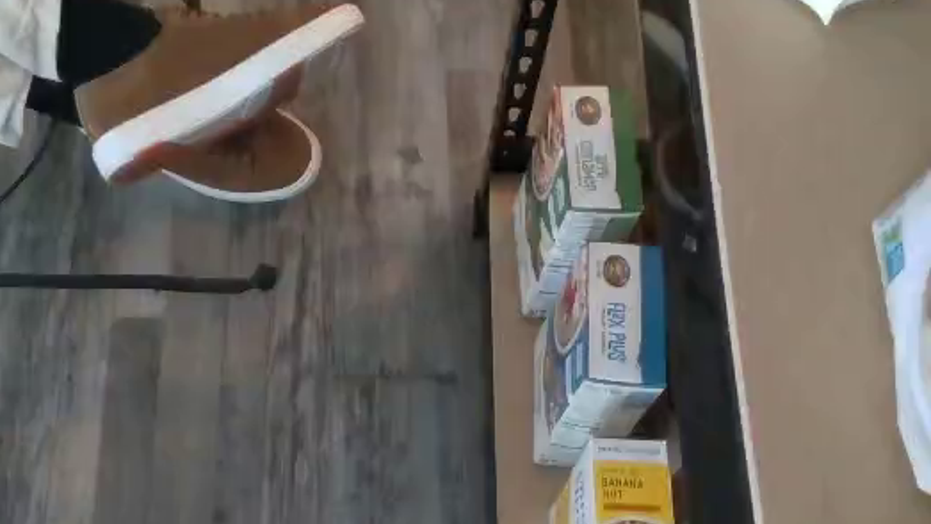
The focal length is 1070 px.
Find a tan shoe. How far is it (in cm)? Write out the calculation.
Pixel: (267, 161)
Edge pixels: (189, 188), (317, 140)
Apparent size = √((317 − 189)² + (188 − 140)²) = 137 px
Actual size ≈ 15.1 cm
Distance = focal length × actual size / apparent size = 1070 × 15.1 / 137 = 117.9 cm
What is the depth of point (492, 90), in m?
1.262
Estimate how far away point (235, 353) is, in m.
1.122
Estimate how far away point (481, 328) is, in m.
1.119
